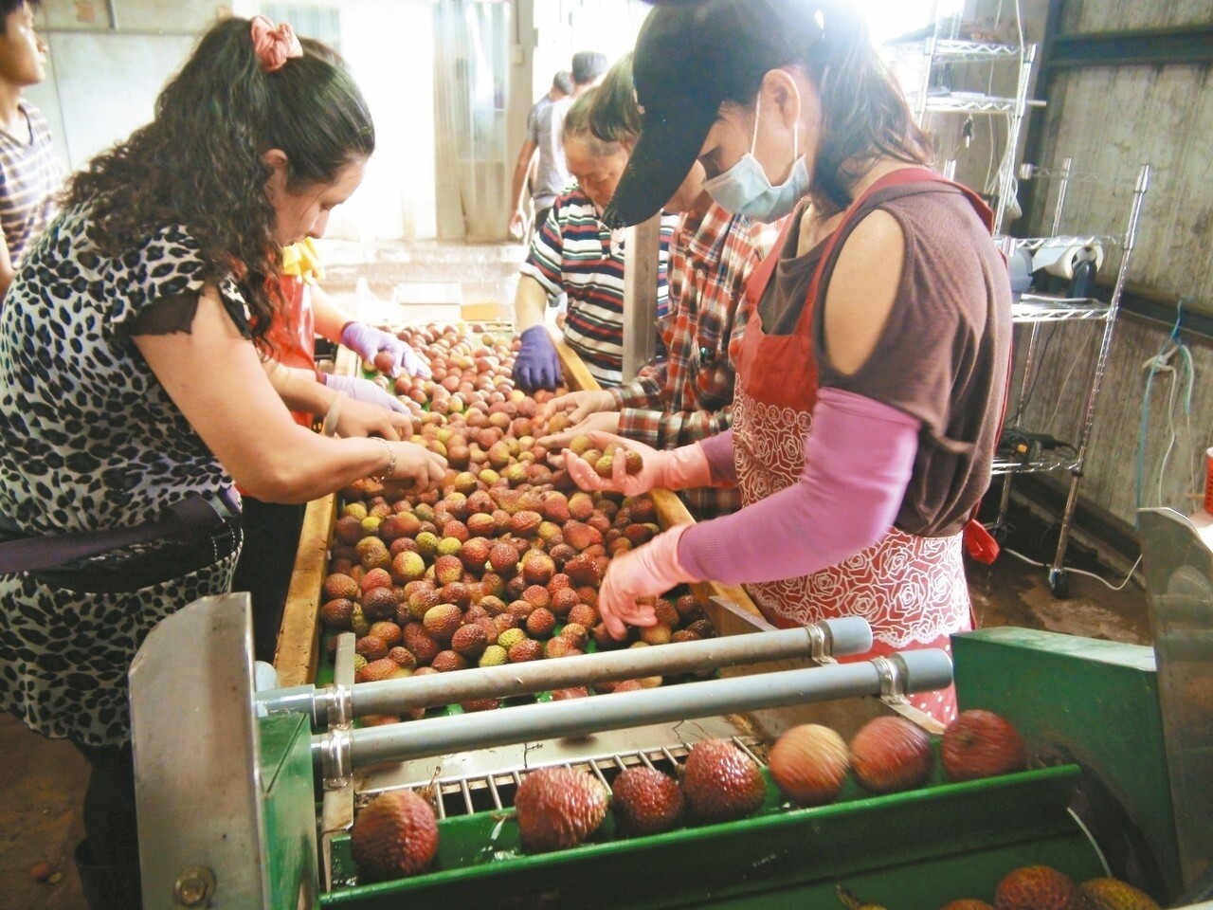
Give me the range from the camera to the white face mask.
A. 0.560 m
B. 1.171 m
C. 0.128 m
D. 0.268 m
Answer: B
